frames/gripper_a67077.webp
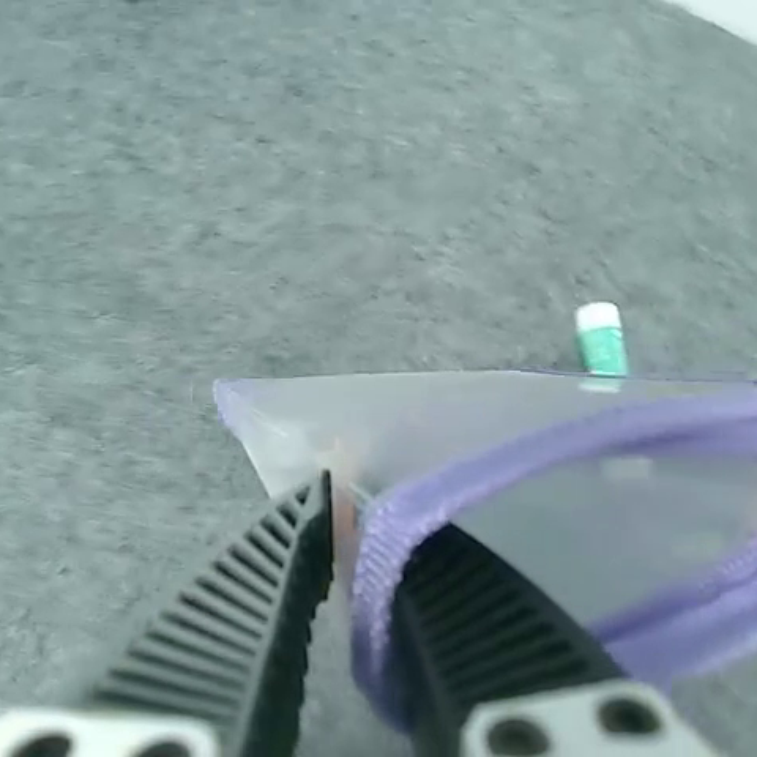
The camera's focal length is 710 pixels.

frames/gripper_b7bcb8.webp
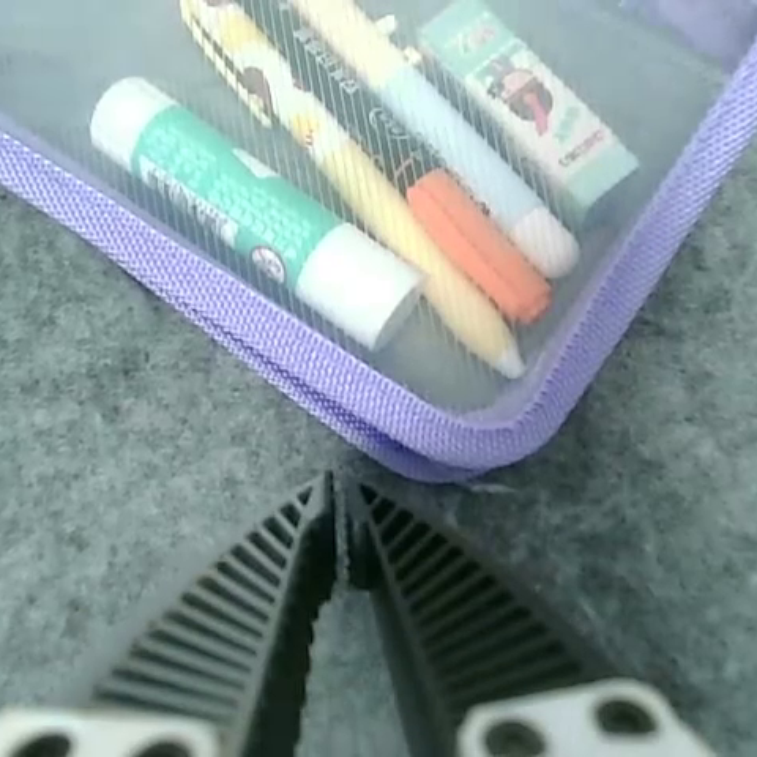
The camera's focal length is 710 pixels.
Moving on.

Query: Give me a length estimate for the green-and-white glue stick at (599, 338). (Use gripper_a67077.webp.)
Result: Approximately 3.6 cm.
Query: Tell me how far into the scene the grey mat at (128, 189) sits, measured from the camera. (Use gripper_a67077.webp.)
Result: Approximately 33.6 cm.
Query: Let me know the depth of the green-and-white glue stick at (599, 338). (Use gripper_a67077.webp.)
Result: Approximately 33.3 cm.
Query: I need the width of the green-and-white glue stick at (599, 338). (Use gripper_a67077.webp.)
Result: Approximately 2.1 cm.
